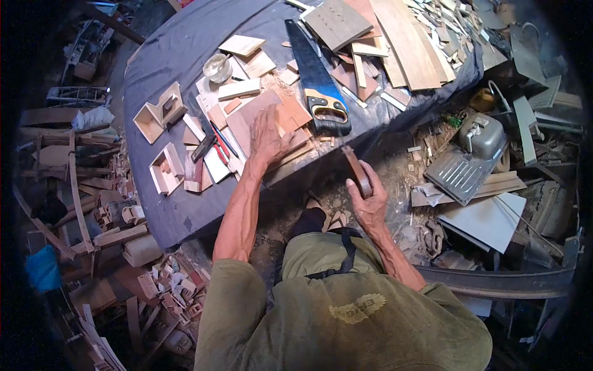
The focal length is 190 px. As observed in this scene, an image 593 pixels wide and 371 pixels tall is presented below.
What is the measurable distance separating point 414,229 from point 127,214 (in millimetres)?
2681

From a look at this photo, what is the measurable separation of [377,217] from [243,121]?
0.416 metres

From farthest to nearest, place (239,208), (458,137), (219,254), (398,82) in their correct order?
(458,137) → (398,82) → (239,208) → (219,254)

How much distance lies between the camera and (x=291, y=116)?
465mm

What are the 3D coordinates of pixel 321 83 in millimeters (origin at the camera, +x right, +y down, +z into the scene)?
(54, -296, 502)

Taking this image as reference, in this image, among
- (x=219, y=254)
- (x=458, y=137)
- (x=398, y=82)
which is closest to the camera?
(x=219, y=254)

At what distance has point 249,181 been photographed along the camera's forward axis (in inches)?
14.51

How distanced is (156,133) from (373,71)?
0.805 meters

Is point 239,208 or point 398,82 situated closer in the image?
point 239,208

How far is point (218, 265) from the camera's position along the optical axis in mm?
279

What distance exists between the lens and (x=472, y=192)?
32.83 inches

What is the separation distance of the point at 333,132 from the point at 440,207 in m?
1.178

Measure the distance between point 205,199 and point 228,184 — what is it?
0.332 feet

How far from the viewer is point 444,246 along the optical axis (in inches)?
51.09

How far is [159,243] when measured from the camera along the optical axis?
58.9 centimetres

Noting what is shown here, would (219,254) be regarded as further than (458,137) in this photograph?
No

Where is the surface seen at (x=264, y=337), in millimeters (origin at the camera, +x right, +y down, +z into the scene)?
(-45, 178, 164)

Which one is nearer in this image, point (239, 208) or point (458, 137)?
point (239, 208)

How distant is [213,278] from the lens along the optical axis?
246 mm

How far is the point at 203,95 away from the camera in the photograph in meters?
0.518

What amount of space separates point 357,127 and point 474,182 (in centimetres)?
102.4

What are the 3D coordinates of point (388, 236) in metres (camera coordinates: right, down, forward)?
(0.181, 0.110, 0.362)

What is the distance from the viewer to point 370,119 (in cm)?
50.3
